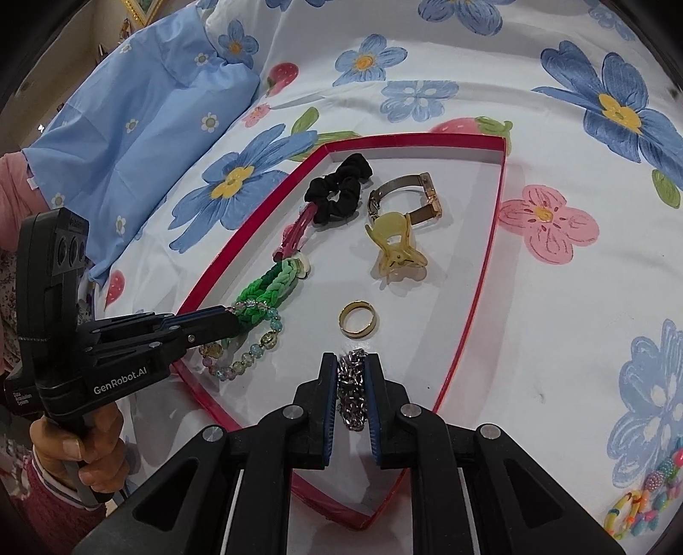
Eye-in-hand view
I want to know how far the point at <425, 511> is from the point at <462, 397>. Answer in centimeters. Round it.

8 centimeters

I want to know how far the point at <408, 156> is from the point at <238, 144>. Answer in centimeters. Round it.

37 centimeters

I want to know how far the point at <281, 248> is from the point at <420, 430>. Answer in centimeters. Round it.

18 centimeters

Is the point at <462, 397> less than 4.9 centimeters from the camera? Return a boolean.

false

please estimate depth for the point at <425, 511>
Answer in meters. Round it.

0.04 meters

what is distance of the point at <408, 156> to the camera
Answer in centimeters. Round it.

24 centimeters

